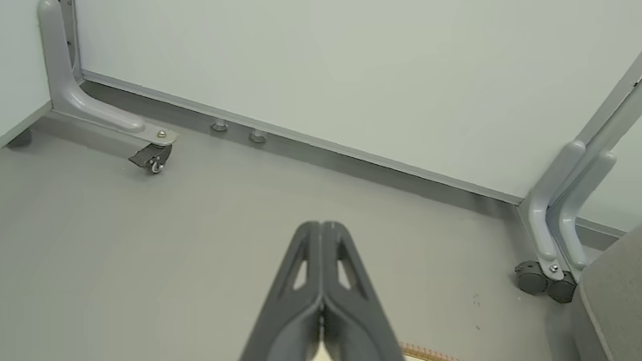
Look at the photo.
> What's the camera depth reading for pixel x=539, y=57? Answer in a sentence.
The camera is 73.8 cm from pixel x=539, y=57.
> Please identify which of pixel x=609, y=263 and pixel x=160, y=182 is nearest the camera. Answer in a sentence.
The closer one is pixel x=609, y=263.
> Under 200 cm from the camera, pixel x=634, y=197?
Yes.
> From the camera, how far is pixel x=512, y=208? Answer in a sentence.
The depth is 101.1 cm.
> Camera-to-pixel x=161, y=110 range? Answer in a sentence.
The camera is 92.7 cm from pixel x=161, y=110.
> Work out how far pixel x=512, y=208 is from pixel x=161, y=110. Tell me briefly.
Somewhere around 83.7 cm.
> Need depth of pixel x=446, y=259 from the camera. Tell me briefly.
Depth: 81.4 cm.
